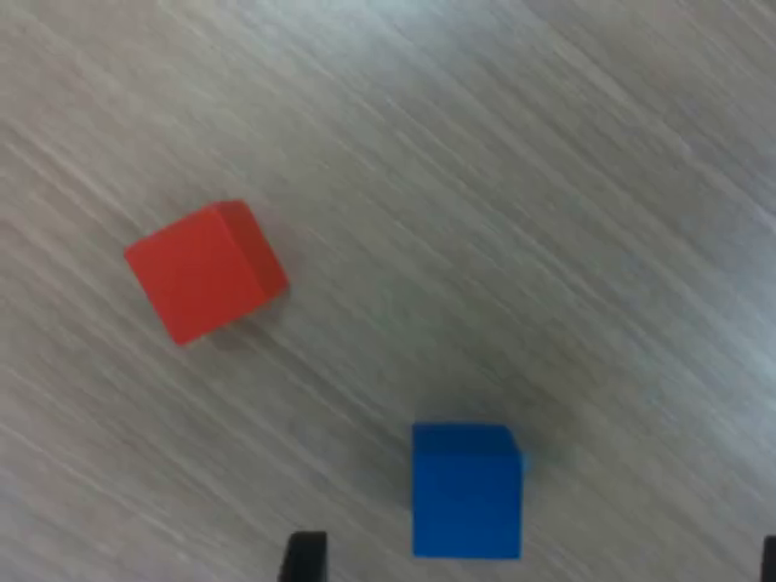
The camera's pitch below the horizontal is 82 degrees.
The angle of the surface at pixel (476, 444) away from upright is 2 degrees.
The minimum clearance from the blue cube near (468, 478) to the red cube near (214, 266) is 49 millimeters.
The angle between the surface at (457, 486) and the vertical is 87 degrees.
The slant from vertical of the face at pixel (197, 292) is 88 degrees.
